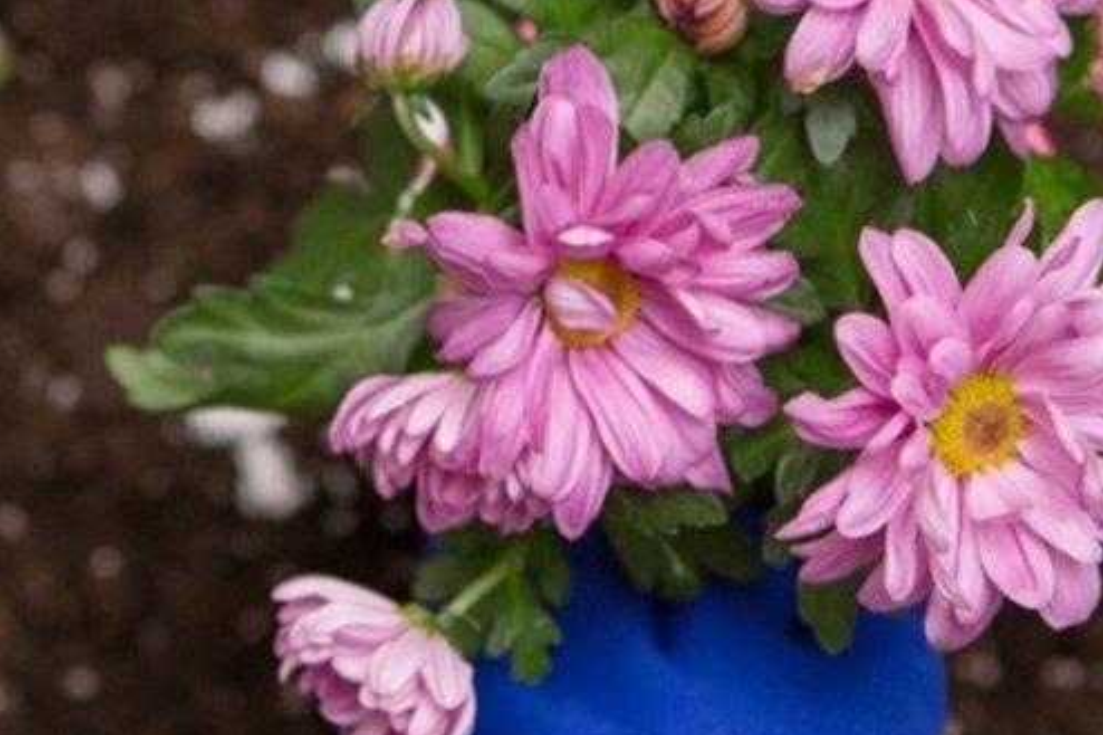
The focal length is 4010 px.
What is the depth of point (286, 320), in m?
0.735
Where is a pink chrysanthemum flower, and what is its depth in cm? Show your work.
Pixel: (610, 304)
Opposite edges: (581, 532), (606, 70)
Size in pixels = sqrt((606 - 581)^2 + (532 - 70)^2) = 463 px
Physical size: about 7.8 cm
Depth = focal length * physical size / size in pixels = 4010 * 7.8 / 463 = 67.6 cm
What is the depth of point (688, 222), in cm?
66.7
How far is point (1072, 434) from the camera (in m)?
0.670
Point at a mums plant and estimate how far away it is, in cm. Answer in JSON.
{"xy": [713, 228], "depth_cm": 66.7}
